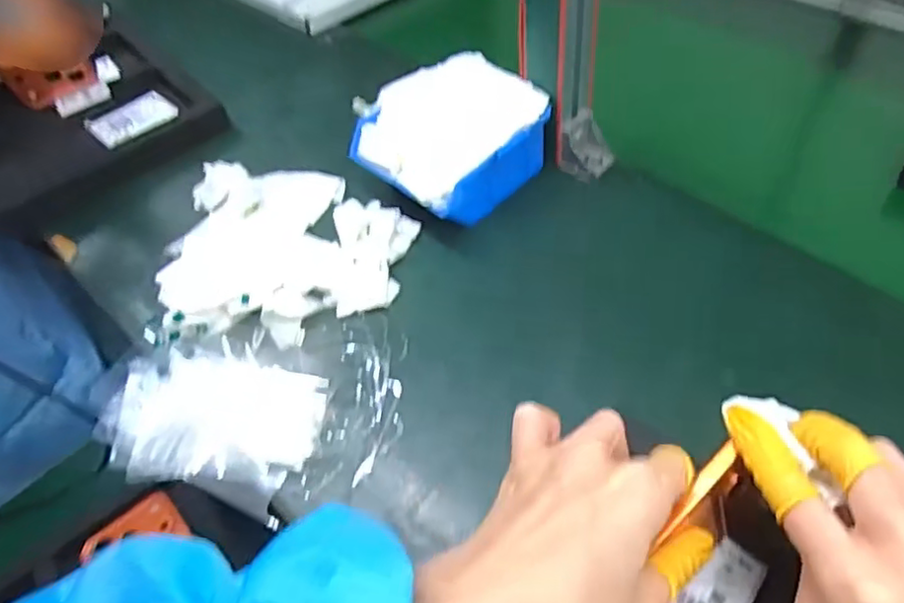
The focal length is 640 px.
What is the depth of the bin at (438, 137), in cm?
55.6
